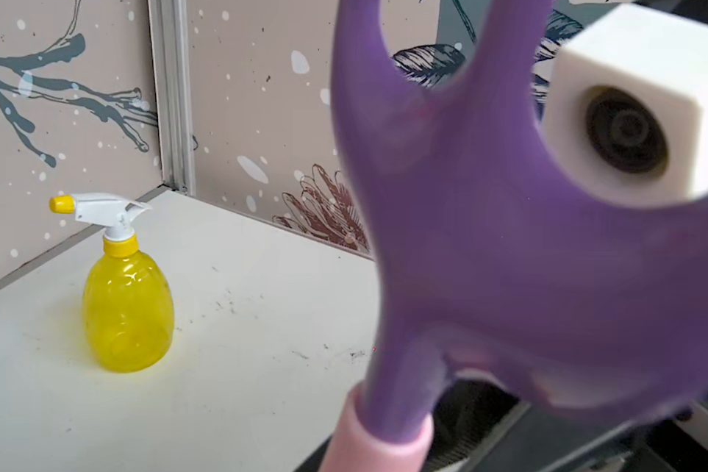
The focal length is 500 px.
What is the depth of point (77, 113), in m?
0.728
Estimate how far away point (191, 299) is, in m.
0.639
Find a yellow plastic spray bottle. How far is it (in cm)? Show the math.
Position in the image: (129, 315)
Edges: (95, 193), (145, 367)
Span in the image = √((145 − 95)² + (367 − 193)²) = 181 px
Actual span ≈ 18.4 cm
Distance = focal length × actual span / span in the image = 500 × 18.4 / 181 = 50.8 cm
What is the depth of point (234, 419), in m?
0.503
